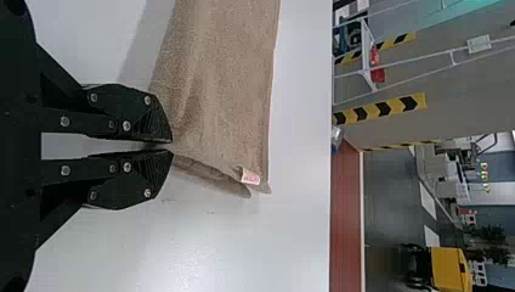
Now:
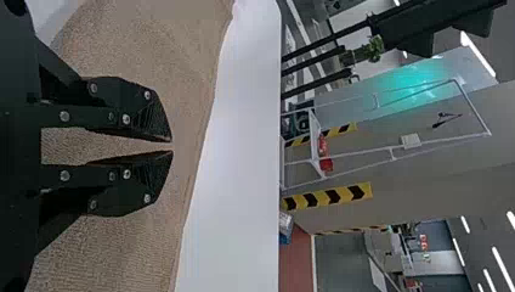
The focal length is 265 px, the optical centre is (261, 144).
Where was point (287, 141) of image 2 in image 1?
[337, 58]
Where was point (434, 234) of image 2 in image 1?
[499, 164]
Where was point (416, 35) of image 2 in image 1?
out of view
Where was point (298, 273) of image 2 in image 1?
[346, 182]
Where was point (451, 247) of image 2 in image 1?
[514, 178]
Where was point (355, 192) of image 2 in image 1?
[407, 103]
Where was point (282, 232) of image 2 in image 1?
[333, 144]
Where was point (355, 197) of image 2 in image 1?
[407, 108]
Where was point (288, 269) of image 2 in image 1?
[336, 177]
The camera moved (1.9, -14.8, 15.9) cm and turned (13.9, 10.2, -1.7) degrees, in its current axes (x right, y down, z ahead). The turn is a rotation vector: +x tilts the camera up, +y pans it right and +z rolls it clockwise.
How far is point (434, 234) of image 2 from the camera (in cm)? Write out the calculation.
Match in image 1: (499, 164)
Lens distortion: small
Without the rotation = (499, 164) rotated by (-13.9, -10.2, 1.7) degrees = (432, 230)
Parallax in y = 230 - 234 = -4 px, too small to triangulate
Estimated depth ≈ 1154.6 cm
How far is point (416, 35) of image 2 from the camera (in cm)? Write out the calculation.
Match in image 1: out of view, so can't triangulate
Estimated depth ≈ 187.1 cm
